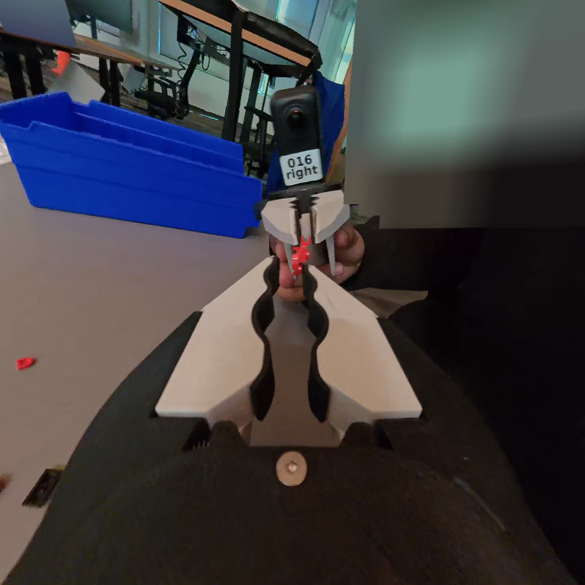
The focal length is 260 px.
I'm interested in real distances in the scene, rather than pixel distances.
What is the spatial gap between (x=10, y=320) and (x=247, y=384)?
0.252 meters

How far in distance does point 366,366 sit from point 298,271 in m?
0.085

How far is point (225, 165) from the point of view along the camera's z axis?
0.527 metres

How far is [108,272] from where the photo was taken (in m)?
0.283

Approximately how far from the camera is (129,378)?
0.074 m

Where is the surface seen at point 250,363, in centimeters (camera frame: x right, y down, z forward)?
(-1.2, 2.0, 7.7)

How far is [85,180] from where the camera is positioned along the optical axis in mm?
320

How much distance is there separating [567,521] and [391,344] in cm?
14.6

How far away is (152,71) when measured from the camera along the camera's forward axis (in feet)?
11.552

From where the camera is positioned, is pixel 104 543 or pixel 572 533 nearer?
pixel 104 543

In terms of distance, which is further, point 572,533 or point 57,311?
point 57,311

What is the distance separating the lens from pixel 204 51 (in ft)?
4.796

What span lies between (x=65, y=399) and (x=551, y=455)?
29.5 centimetres

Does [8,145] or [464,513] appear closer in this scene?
[464,513]

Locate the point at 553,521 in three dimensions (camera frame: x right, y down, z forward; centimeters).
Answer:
(13.4, 11.7, 13.3)

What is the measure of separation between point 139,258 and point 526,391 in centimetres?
38.1

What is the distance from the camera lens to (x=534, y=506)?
0.144m

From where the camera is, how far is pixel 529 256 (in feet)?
0.671

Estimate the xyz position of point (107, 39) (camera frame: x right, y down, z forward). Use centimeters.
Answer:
(-344.6, -471.6, 491.4)

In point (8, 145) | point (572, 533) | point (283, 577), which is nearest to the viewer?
point (283, 577)

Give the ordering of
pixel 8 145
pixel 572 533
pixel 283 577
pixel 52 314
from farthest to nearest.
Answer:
pixel 8 145 → pixel 52 314 → pixel 572 533 → pixel 283 577

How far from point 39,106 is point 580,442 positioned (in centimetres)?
59.9

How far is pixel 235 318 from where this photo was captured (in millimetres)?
93
